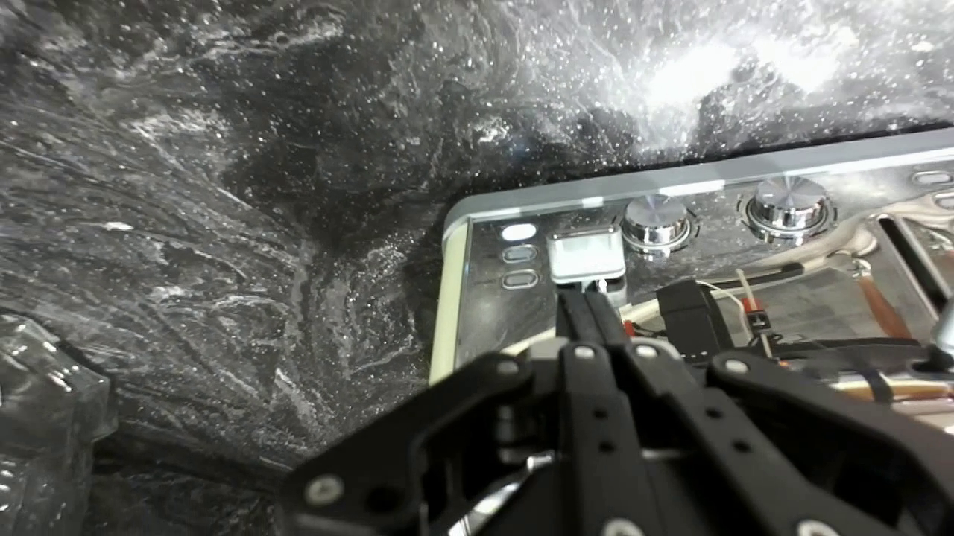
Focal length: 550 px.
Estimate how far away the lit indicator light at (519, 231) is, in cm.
26.0
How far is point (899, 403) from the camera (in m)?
0.199
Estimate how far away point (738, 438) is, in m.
0.090
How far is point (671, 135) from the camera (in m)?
0.281
